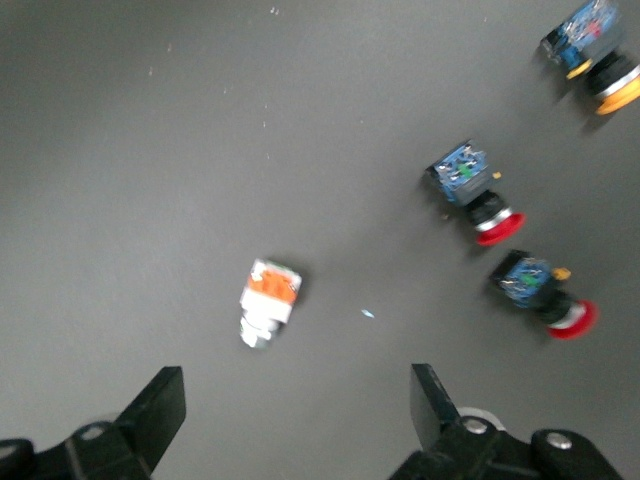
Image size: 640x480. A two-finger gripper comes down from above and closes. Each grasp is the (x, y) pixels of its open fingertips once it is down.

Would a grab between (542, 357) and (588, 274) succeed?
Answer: Yes

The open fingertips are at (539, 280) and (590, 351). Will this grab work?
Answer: No

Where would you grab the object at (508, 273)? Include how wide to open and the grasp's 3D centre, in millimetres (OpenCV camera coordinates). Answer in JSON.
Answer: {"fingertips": [[510, 318], [562, 258]], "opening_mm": 65, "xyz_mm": [177, 36, 320]}

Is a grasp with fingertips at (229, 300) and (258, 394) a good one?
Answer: No

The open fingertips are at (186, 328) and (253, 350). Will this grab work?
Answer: No

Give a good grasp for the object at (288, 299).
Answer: [[234, 292], [302, 313]]

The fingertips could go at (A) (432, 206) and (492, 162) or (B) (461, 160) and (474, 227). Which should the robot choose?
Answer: A

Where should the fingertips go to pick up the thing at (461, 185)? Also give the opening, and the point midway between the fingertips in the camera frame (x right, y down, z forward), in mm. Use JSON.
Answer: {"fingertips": [[440, 214], [495, 173]], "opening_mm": 55, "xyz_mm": [116, -40, 309]}

